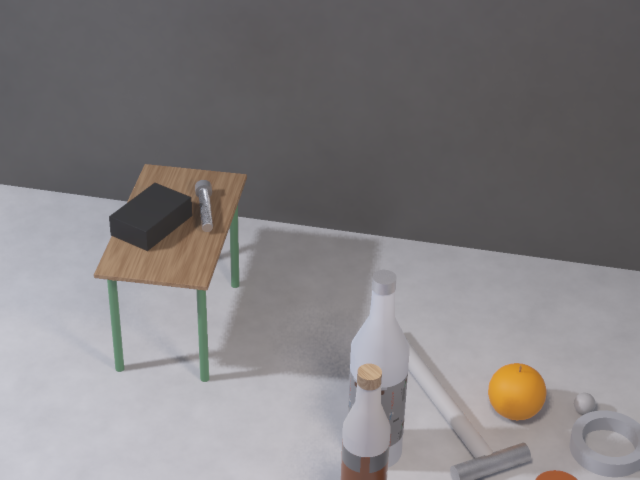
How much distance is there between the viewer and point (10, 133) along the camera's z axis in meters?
2.315

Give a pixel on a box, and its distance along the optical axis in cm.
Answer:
(150, 216), 192.3 cm

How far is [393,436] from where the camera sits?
5.998 ft

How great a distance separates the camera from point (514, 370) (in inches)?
75.23

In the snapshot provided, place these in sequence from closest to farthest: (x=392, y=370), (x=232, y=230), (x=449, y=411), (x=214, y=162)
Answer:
(x=392, y=370), (x=449, y=411), (x=232, y=230), (x=214, y=162)

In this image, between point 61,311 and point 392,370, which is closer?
point 392,370

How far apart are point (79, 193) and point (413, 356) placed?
2.299 ft

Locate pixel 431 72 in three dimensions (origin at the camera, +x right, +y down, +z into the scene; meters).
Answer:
(0.169, -0.254, 2.085)

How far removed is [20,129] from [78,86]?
148mm

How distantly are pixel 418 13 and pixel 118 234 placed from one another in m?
0.548

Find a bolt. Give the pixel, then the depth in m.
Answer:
(204, 203), 1.977 m

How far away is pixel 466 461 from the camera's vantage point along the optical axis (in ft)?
6.030

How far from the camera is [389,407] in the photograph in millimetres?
1790

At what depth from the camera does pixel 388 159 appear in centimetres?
219.2

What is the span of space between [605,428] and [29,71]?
1.070m

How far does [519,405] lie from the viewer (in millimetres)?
1893

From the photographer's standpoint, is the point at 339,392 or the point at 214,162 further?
the point at 214,162

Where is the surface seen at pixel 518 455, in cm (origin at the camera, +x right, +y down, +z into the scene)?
(26.7, 29.0, 185.1)

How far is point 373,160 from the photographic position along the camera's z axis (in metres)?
2.199
